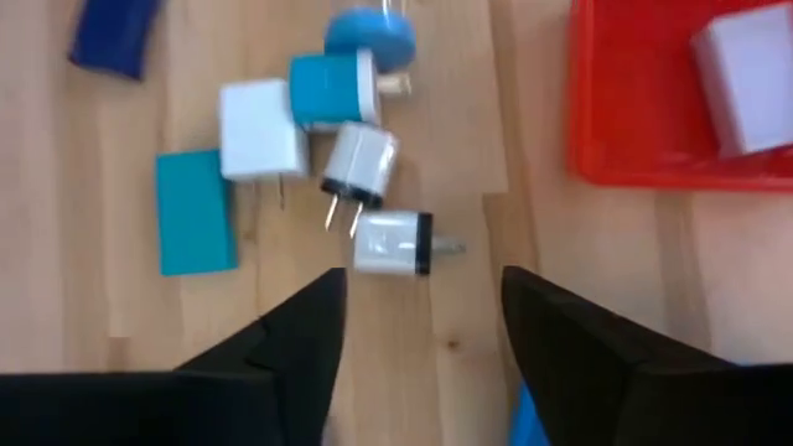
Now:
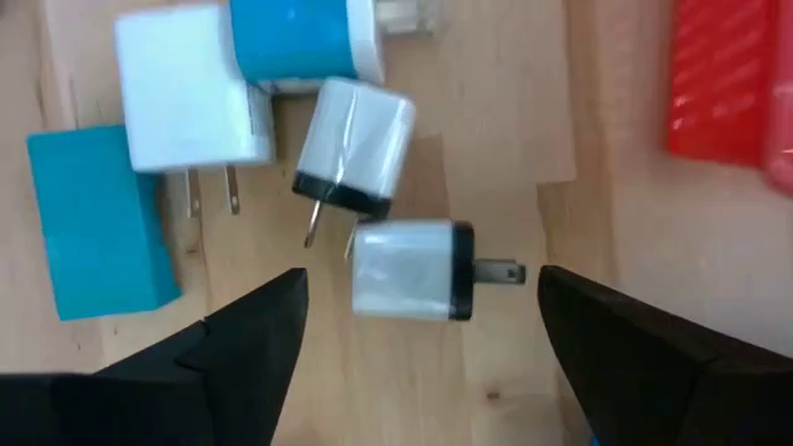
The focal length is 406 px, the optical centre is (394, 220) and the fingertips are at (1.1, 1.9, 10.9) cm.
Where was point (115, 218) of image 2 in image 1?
[205, 208]
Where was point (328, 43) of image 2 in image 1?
[345, 101]
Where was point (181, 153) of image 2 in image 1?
[254, 165]
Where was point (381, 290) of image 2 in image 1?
[372, 255]
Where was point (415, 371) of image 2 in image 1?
[396, 319]
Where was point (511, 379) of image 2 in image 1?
[465, 330]
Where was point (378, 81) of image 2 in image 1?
[376, 123]
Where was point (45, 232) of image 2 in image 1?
[160, 216]
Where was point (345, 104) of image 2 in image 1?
[354, 137]
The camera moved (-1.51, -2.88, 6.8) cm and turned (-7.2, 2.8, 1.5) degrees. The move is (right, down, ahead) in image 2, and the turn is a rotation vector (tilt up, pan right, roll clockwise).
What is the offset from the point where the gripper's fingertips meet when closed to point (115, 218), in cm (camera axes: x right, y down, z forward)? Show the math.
In image 1: (205, 208)
Lens distortion: small
Without the rotation = (205, 208) rotated by (7.2, -2.8, -1.5) degrees = (177, 161)
Parallax in x = 177 - 115 = 62 px
Pixels from centre = 177 - 394 = -217 px
Depth = (focal length × move right - pixels from centre × move ahead) / parallax = (406 × (-1.51) - (-217) × 6.8) / 62 = (-613.06 - (-1475.6)) / 62 = 862.54 / 62 = 13.9 cm
Right of the camera = (x - centre x) × depth / focal length = (115 - 394) × 13.9 / 406 = -9.6 cm
Down from the camera = (y - centre y) × depth / focal length = (218 - 220) × 13.9 / 406 = -0.1 cm
Offset = (right, down, depth) - fingertips = (-9.6, -0.1, 13.9) - (1.1, 1.9, 10.9) = (-10.7, -2.0, 3.0) cm
Between the fingers? no
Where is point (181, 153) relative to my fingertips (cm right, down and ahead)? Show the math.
In image 1: (254, 165)
Lens distortion: small
Without the rotation = (254, 165) rotated by (7.2, -2.8, -1.5) degrees = (225, 114)
Parallax in x = 225 - 181 = 44 px
Pixels from centre = 225 - 394 = -169 px
Depth = (focal length × move right - pixels from centre × move ahead) / parallax = (406 × (-1.51) - (-169) × 6.8) / 44 = (-613.06 - (-1149.2)) / 44 = 536.14 / 44 = 12.2 cm
Right of the camera = (x - centre x) × depth / focal length = (181 - 394) × 12.2 / 406 = -6.4 cm
Down from the camera = (y - centre y) × depth / focal length = (153 - 220) × 12.2 / 406 = -2.0 cm
Offset = (right, down, depth) - fingertips = (-6.4, -2.0, 12.2) - (1.1, 1.9, 10.9) = (-7.5, -3.9, 1.3) cm
Between the fingers? no
